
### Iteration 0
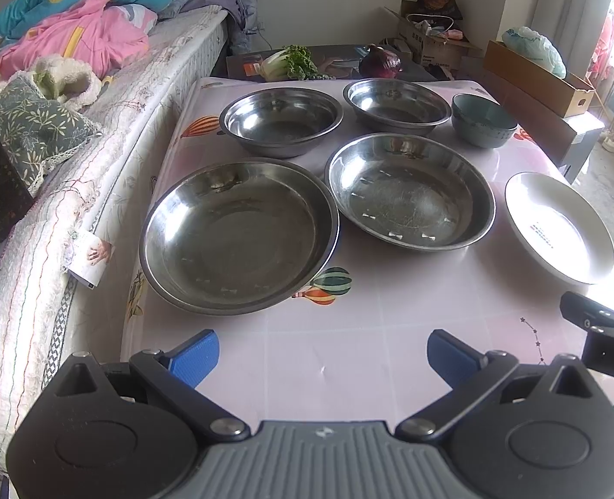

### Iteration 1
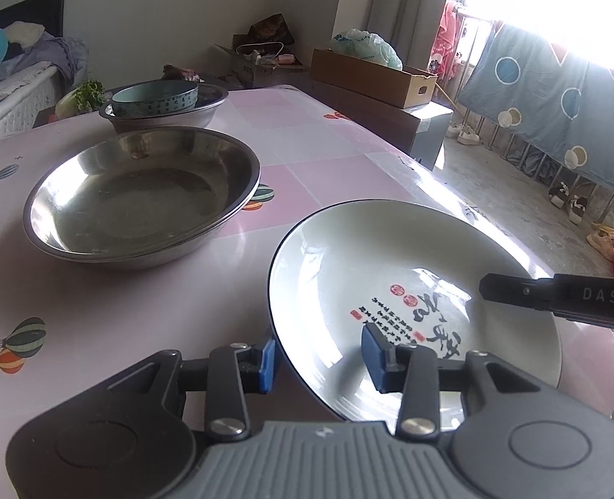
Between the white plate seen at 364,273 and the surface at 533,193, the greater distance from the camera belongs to the surface at 533,193.
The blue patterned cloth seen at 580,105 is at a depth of 134.8 cm.
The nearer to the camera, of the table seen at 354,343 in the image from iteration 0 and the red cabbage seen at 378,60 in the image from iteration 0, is the table.
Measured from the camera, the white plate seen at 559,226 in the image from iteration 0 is 33.4 cm away.
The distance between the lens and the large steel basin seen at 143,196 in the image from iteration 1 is 25.3 cm.
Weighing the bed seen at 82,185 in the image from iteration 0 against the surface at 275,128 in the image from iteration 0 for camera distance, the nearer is the bed seen at 82,185 in the image from iteration 0.
